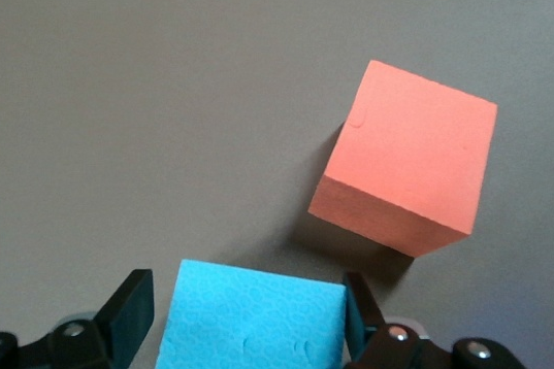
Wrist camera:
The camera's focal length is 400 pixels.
Question: Set the gripper width for the orange block seen at (400, 183): how wide is it? In inches, please.
Answer: 2.3 inches

Question: Which of the orange block seen at (400, 183) and the light blue block seen at (247, 329) is at the greater distance from the camera?
Answer: the orange block

